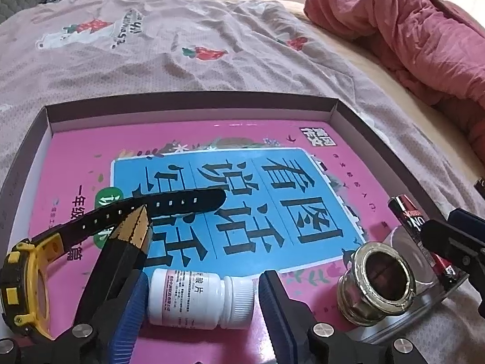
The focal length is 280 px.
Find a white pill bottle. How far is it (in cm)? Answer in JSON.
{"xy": [186, 299], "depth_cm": 11.4}
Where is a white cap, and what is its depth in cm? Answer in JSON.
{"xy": [236, 315], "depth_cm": 11.5}
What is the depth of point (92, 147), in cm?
21.4
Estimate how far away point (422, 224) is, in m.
0.152
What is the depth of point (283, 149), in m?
0.238
